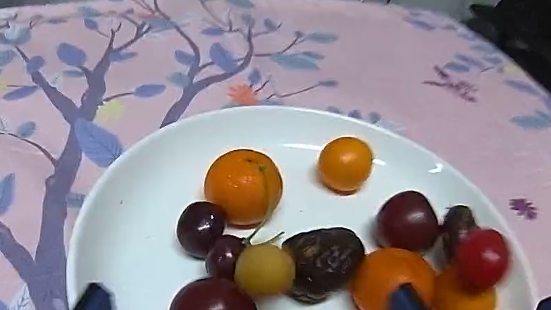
[request] From the camera's view, to reach the red cherry tomato at (483, 256), which way must the small yellow-brown fruit at (264, 270) travel horizontally?
Options: left | right
[reply] right
[request] relative to the white oval plate at (129, 202), is the small yellow-brown fruit at (264, 270) left or right in the picture?
Options: left | right
[reply] right
[request] Considering only width, is the small yellow-brown fruit at (264, 270) too wide to pass between fingers opened to 0.6 inches?
Options: Yes | No
[reply] Yes
[request] To get to the white oval plate at (129, 202), what vertical direction in the photo does the small yellow-brown fruit at (264, 270) need to move in?
Options: down | up
[reply] up
[request] quick one: in the image, would the white oval plate at (129, 202) go down or up to get to the red cherry tomato at (483, 256)?
Options: down | up
[reply] down
